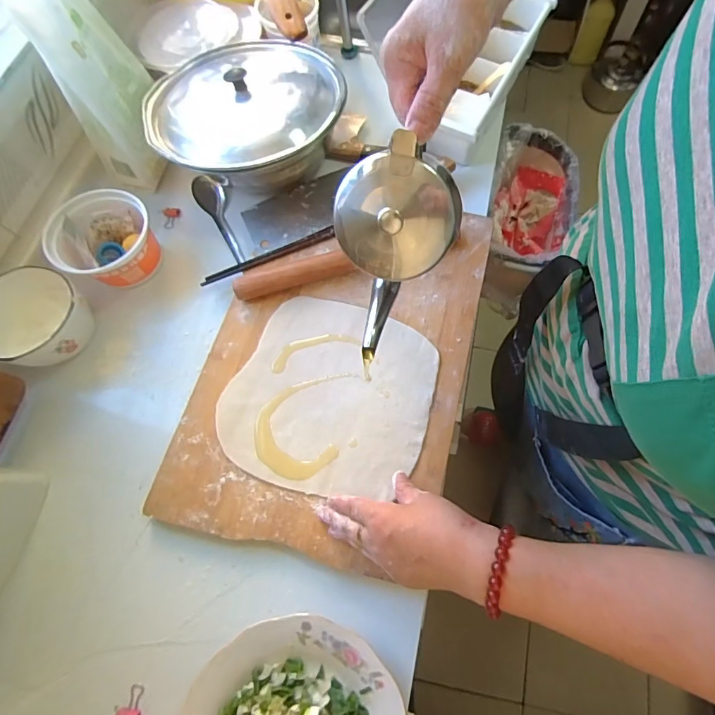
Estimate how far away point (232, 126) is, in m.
0.52
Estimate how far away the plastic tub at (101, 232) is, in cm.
52.6
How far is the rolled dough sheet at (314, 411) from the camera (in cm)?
48.3
